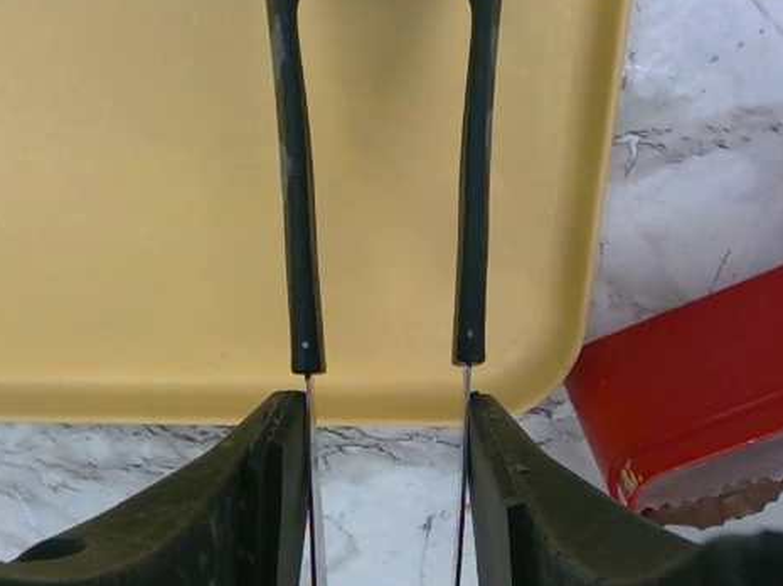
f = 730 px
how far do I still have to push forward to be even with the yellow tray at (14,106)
8.8cm more.
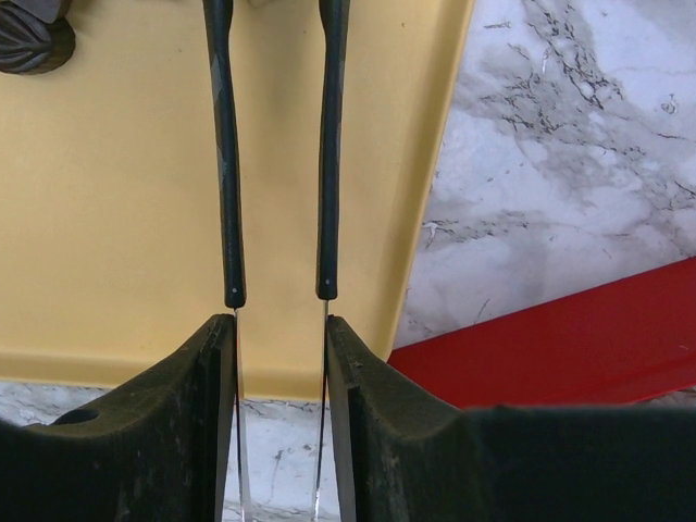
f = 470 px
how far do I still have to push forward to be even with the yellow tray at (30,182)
6.4cm more.
